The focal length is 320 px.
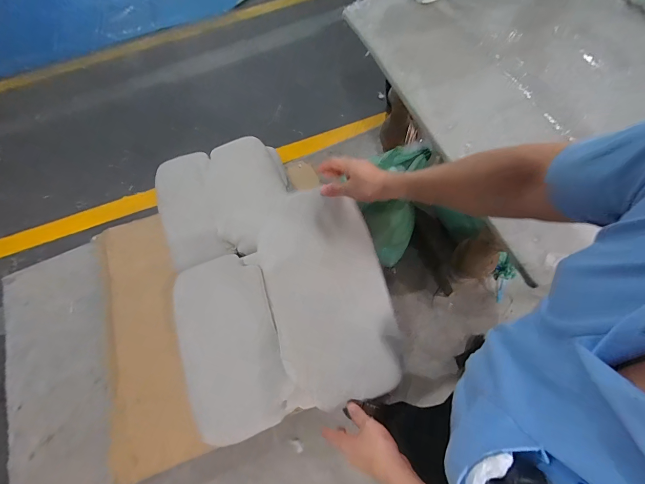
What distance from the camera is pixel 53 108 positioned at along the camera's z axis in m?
2.08

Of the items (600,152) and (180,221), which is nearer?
(600,152)

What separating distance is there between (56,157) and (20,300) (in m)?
0.82

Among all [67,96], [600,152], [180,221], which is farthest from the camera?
[67,96]

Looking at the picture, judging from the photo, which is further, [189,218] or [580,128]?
[189,218]

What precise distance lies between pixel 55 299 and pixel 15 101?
1.40 m

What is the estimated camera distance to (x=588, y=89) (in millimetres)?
766

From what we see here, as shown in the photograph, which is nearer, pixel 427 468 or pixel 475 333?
pixel 427 468

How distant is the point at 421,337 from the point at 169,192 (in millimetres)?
1115

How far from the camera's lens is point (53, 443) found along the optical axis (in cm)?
126.9

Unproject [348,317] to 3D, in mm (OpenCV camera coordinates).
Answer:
(52, 151, 645)

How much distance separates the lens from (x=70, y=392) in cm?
133.9

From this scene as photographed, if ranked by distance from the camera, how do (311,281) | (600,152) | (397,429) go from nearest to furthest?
(600,152)
(311,281)
(397,429)

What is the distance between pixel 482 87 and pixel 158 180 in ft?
3.50

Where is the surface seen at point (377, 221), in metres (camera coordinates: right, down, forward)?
(0.199, -0.074, 1.168)

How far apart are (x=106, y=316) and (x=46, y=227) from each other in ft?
2.20

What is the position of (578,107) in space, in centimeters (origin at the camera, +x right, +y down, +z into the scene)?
(60.6, -31.8, 76.5)

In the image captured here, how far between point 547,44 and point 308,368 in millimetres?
1010

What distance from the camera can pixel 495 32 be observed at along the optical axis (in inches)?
36.03

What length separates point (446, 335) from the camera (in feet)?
4.28

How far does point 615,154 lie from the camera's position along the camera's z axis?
29.6 centimetres

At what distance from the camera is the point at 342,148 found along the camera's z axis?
5.498ft

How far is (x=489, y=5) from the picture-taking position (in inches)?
37.71
